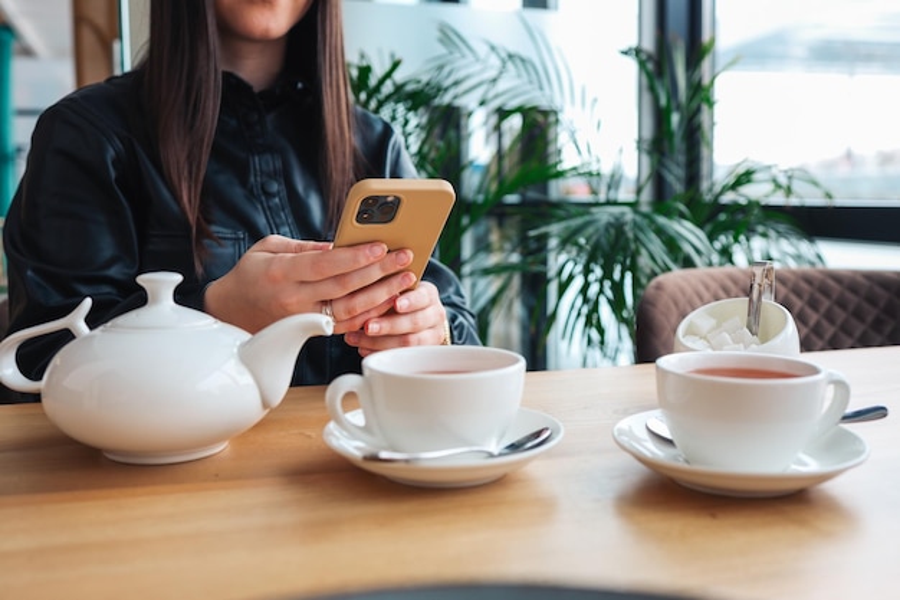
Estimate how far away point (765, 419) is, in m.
0.598
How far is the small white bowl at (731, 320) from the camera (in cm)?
98.5
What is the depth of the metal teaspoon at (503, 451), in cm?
64.0
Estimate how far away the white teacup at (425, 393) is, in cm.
62.5
